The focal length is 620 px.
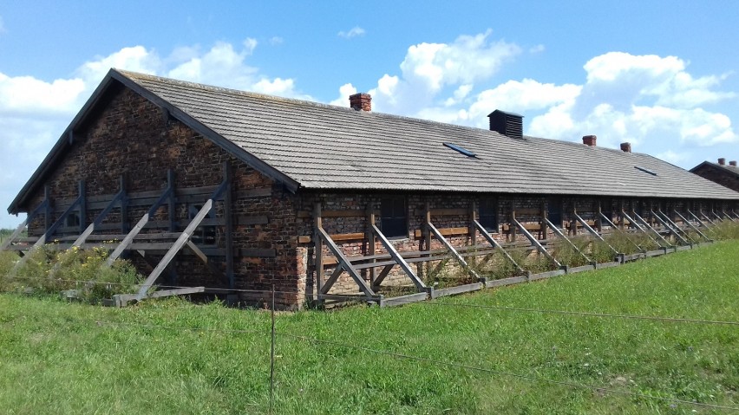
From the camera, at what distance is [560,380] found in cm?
628

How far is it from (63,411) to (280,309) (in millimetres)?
6705

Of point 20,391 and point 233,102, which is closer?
point 20,391

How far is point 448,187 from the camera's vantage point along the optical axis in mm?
15398

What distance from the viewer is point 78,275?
12.8m

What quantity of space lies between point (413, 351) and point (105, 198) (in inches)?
475

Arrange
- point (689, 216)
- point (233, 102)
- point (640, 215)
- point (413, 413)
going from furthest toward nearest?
point (689, 216) > point (640, 215) > point (233, 102) > point (413, 413)

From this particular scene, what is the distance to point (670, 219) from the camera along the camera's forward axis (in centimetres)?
2714

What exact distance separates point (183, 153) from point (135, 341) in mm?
7021

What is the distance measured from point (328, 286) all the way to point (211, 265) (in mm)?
3008

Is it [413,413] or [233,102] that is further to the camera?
[233,102]

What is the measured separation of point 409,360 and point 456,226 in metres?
9.41

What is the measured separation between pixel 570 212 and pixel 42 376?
18.0 meters

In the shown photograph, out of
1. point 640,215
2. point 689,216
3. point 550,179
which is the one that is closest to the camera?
point 550,179

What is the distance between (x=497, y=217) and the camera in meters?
17.8

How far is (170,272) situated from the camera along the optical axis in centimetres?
1472

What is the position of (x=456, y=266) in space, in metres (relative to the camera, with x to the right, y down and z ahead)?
(2.24, 1.52, 15.86)

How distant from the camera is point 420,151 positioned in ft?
60.1

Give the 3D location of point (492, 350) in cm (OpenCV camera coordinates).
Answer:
(151, 176, 759)

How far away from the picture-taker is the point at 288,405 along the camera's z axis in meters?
5.90

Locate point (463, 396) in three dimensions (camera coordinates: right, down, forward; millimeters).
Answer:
(914, 1835, 5980)

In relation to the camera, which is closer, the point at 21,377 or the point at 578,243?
the point at 21,377

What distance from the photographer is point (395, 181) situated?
14.3 m
